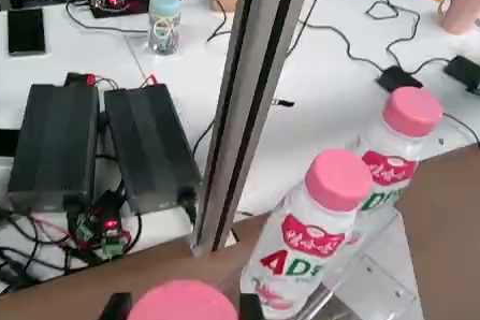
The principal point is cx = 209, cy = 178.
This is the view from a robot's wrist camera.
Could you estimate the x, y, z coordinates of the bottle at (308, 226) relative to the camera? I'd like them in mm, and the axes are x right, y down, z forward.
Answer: 68, 32, 285
